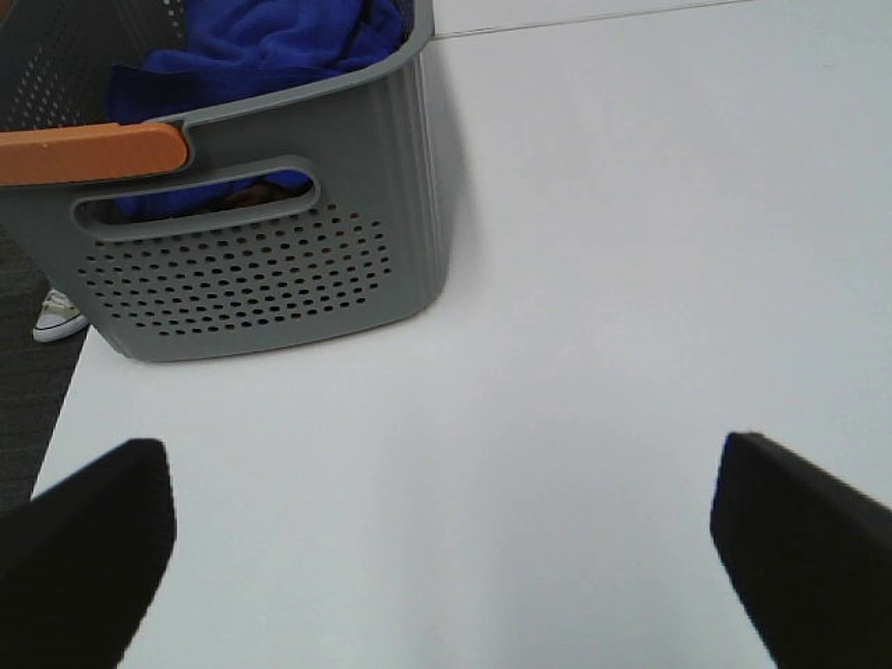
- Is 55 centimeters more than the distance from the fingertips to the orange handle at column 91, row 149? Write 1 for yes and 0 for no.
- 1
- Still short of the grey perforated basket at column 279, row 265 after the jaws advance 20 centimeters straight ahead? Write 1 for yes and 0 for no.
- 1
- Is the grey perforated basket at column 279, row 265 located on the left relative to the gripper in this image? Write 1 for yes and 0 for no.
- 1
